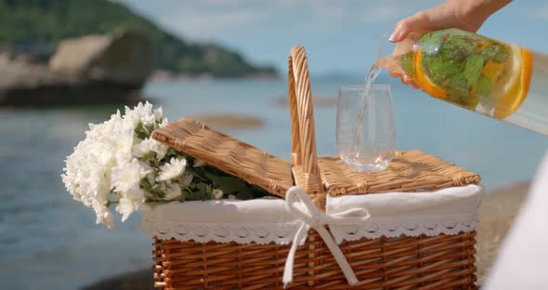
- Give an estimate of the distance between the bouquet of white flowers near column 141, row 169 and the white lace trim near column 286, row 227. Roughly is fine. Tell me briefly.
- It's about 7 inches.
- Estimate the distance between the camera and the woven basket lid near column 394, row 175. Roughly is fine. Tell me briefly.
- It's 47 inches away.
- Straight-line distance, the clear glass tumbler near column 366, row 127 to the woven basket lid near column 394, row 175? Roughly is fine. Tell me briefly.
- 3 inches
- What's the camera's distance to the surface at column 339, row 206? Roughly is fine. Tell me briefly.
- Maybe 44 inches.
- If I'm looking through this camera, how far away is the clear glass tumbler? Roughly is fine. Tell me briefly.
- Roughly 48 inches from the viewpoint.
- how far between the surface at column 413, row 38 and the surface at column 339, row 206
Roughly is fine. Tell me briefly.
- Looks like 9 inches.
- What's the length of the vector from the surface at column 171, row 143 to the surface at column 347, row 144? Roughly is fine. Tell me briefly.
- Approximately 10 inches.
